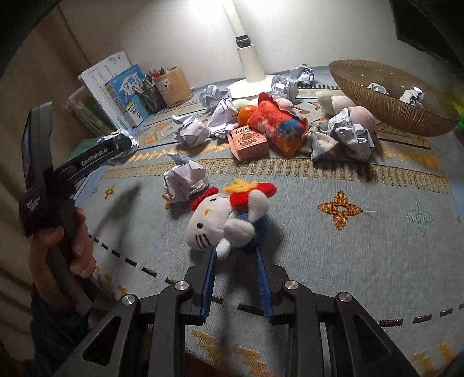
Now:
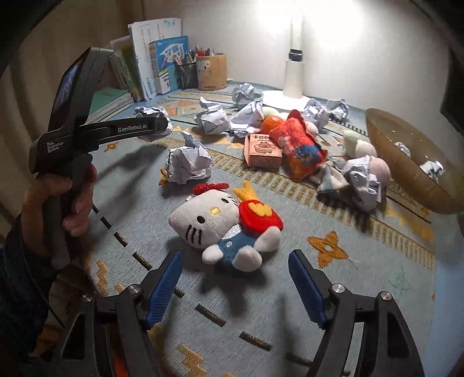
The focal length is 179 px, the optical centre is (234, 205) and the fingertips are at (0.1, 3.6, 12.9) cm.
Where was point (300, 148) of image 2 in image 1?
[281, 126]
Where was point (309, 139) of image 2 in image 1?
[285, 115]
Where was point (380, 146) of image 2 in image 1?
[354, 94]
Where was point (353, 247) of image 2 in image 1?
[364, 199]
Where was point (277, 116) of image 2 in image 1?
[248, 104]
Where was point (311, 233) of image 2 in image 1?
[320, 201]
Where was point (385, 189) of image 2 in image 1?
[375, 133]
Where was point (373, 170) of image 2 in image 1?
[356, 119]
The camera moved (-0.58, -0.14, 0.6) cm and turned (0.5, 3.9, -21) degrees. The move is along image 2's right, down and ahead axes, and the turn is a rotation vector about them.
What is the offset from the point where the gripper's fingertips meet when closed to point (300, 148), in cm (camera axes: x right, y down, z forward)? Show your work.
Same point in image 1: (281, 126)
Lens distortion: small
With the camera's turn undone = (281, 126) rotated by (-0.5, -3.9, 21) degrees = (292, 149)
Disparity in x = 292 - 300 = -8 px, too small to triangulate
Depth by eye: about 19.2 cm
Right of the camera: about 7.8 cm
Down from the camera: about -6.7 cm
Offset = (right, down, depth) - fingertips = (7.8, -6.7, 19.2) - (0.1, 3.6, 12.9) = (7.7, -10.3, 6.3) cm
If I closed now, would that point be between the fingertips? no
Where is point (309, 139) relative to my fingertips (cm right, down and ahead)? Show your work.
Same point in image 1: (285, 115)
Lens distortion: too large to triangulate
Depth by eye: about 19.1 cm
Right of the camera: about 9.0 cm
Down from the camera: about -7.9 cm
Offset = (right, down, depth) - fingertips = (9.0, -7.9, 19.1) - (0.1, 3.6, 12.9) = (8.9, -11.5, 6.2) cm
If I closed now, would that point be between the fingertips? no
